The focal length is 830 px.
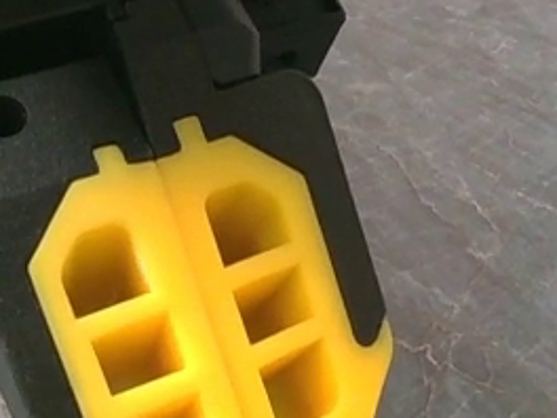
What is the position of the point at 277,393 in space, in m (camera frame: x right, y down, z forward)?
(0.000, 0.027, 0.121)

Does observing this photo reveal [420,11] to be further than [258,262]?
Yes

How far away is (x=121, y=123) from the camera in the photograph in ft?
0.35

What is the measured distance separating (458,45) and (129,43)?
1.543ft

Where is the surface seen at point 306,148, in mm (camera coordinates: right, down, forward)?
(4, -8, 114)

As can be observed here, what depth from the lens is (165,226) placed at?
0.10 metres

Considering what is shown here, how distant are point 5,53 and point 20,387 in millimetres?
43

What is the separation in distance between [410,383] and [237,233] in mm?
233

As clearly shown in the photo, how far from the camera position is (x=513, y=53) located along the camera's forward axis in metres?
0.54

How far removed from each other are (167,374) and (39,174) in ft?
0.11

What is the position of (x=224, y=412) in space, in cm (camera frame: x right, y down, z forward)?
(-0.7, 2.6, 10.5)

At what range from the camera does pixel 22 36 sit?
0.348ft

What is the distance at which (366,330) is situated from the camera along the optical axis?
11.4 cm

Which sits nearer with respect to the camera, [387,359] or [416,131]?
[387,359]

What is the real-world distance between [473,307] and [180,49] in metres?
0.28

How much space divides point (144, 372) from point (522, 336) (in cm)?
27.0

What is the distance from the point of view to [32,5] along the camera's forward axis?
10.5 centimetres

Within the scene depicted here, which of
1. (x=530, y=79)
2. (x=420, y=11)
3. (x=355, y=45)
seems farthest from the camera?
(x=420, y=11)

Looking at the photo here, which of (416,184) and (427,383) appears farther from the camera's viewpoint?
(416,184)

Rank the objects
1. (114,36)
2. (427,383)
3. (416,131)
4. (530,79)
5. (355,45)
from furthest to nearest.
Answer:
(355,45), (530,79), (416,131), (427,383), (114,36)

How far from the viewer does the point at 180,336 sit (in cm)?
10.4

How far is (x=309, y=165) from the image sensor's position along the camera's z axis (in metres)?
0.11

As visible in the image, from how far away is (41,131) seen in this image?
0.338 feet
